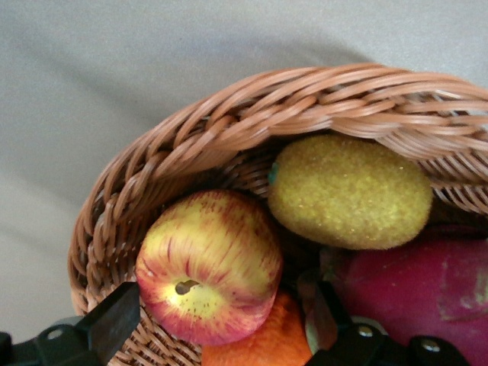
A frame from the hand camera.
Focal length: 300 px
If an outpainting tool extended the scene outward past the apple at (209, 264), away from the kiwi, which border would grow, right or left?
left
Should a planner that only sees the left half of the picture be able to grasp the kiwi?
no
